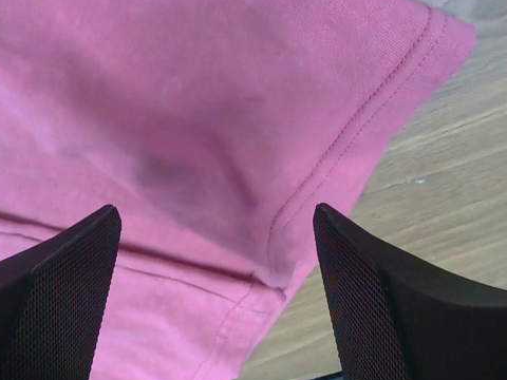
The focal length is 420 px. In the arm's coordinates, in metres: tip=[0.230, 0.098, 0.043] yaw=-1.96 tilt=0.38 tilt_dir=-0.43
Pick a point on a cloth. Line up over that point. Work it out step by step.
Cloth: at (161, 62)
Where the gripper would land: (215, 170)
Error right in the image ~ -0.018 m
Error up in the image ~ 0.048 m
Image right, in the arm's axes = (cos(yaw), sin(yaw)) = (cos(-1.96), sin(-1.96)) = (-0.379, -0.925)
Image up, in the arm's axes = (-sin(yaw), cos(yaw)) = (0.925, -0.379)
Move = error right * image right + error up * image up = -0.018 * (-0.379, -0.925) + 0.048 * (0.925, -0.379) = (0.051, -0.002) m
Target = tip + move = (0.230, 0.098) + (0.051, -0.002) = (0.281, 0.096) m
Distance to move = sqrt(0.051**2 + (-0.002)**2) = 0.051 m
Lined up already (within 0.02 m)? 0.051 >= 0.02, so no
